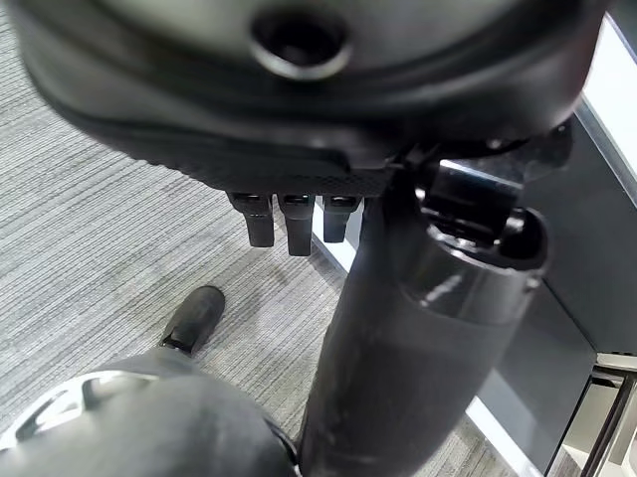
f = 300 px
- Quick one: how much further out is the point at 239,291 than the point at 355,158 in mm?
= 537
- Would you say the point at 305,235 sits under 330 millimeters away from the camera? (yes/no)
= yes
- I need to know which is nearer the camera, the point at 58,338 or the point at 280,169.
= point at 280,169
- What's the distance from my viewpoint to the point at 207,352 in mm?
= 567
